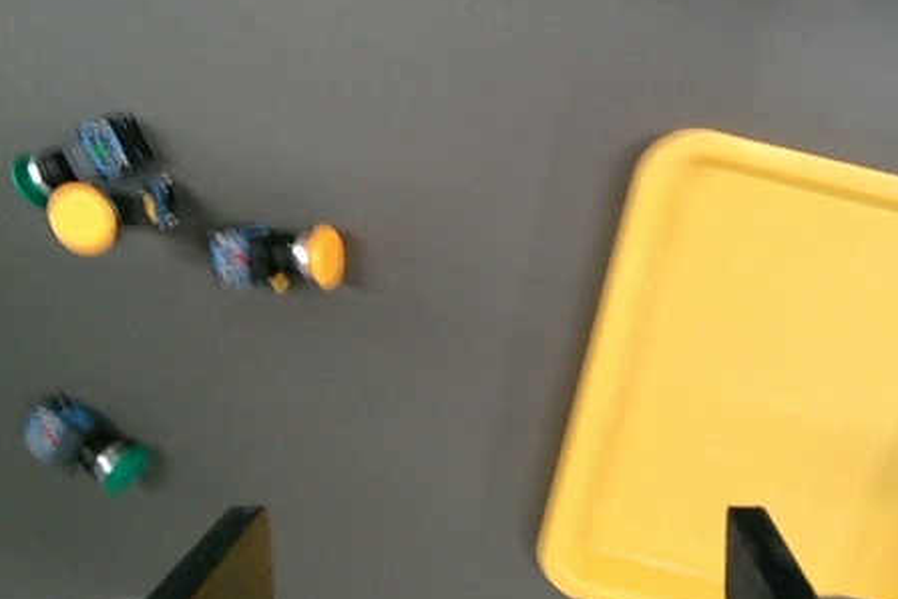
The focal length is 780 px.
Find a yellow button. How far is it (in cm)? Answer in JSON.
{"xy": [79, 212], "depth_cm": 45.0}
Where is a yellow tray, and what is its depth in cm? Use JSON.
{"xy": [824, 332], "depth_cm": 50.5}
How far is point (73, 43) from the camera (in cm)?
50.2
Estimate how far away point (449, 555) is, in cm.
57.4
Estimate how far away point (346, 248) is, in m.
0.521
